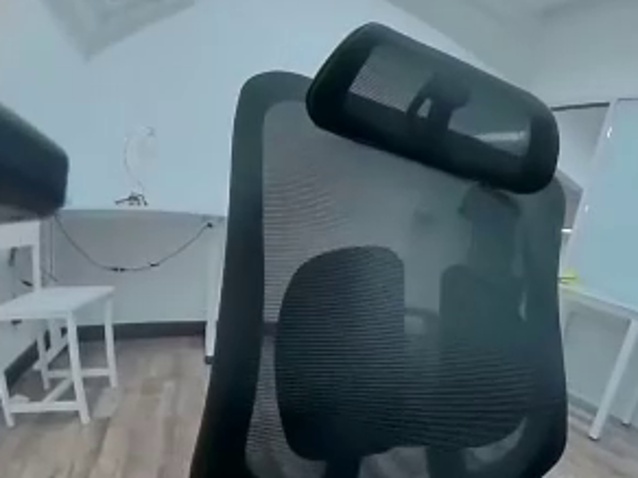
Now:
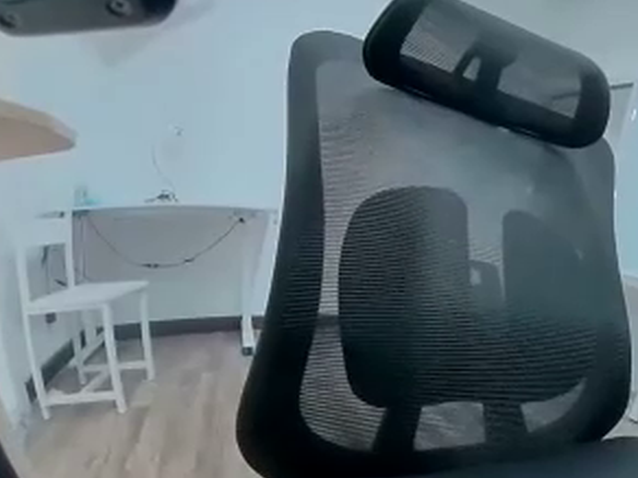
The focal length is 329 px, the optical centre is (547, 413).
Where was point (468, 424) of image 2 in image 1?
[412, 466]
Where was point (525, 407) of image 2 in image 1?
[465, 451]
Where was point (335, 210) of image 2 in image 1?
[279, 269]
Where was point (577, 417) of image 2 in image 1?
[516, 461]
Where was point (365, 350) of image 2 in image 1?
[308, 406]
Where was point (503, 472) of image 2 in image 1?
out of view
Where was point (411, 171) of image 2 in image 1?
[356, 224]
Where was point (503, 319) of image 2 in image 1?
[441, 370]
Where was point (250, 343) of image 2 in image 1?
[212, 348]
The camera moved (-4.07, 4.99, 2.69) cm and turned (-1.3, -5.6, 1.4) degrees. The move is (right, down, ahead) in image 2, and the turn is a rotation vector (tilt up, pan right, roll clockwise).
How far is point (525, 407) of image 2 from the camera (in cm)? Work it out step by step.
Match in image 1: (465, 451)
Lens distortion: small
With the camera's turn undone = (465, 451) rotated by (1.3, 5.6, -1.4) degrees = (499, 444)
Parallax in y = 444 − 407 = 37 px
Pixels from centre = 444 − 413 = 31 px
Depth = (focal length × move down − pixels from centre × move ahead) ÷ parallax = (329 × 4.99 − 31 × 2.69) ÷ 37 = (1641.71 − 83.39) ÷ 37 = 1558.32 ÷ 37 = 42.1 cm
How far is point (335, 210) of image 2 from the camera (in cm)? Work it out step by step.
Match in image 1: (279, 269)
Lens distortion: too large to triangulate
Estimated depth ≈ 25.2 cm
